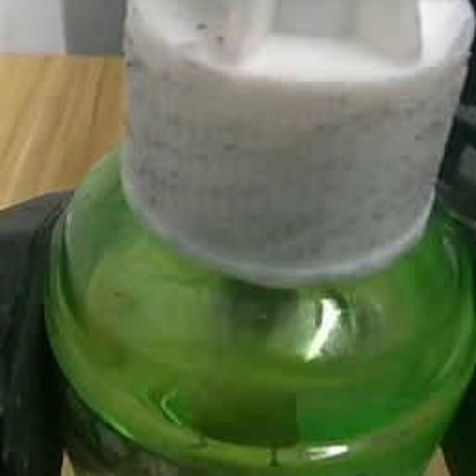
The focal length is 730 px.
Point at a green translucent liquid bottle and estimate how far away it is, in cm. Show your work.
Pixel: (254, 428)
Endpoints: (54, 347), (451, 413)
Size in the image = sqrt((451 - 54)**2 + (413 - 347)**2) = 402 px
Actual size ~ 3.5 cm
Distance from the camera = focal length * actual size / size in the image = 730 * 3.5 / 402 = 6.4 cm
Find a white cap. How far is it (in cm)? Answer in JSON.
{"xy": [299, 34], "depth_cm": 5.3}
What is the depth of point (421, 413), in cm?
6.2
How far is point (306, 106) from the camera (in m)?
0.051
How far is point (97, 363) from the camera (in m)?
0.062
